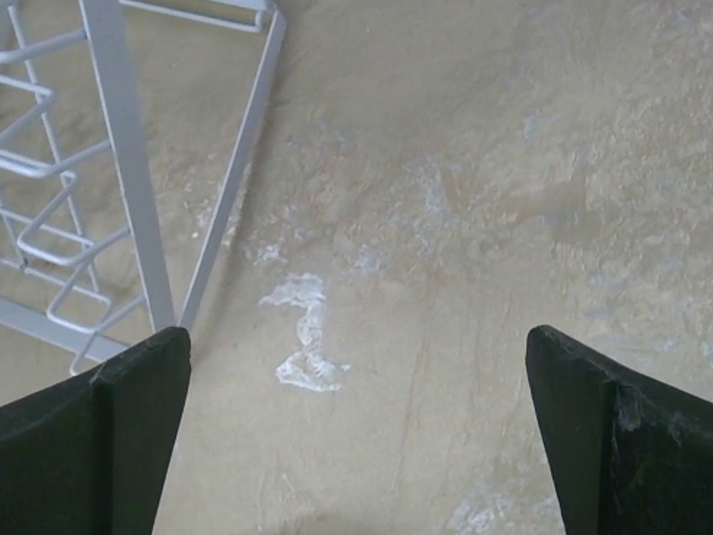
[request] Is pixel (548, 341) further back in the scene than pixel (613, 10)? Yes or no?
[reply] no
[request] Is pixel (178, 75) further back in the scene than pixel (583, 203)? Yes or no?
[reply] yes
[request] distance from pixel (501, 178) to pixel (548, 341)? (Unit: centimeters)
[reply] 14.3 centimeters
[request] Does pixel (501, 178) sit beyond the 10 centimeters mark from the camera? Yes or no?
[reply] yes
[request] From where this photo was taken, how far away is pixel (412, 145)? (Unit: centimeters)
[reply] 26.8 centimeters
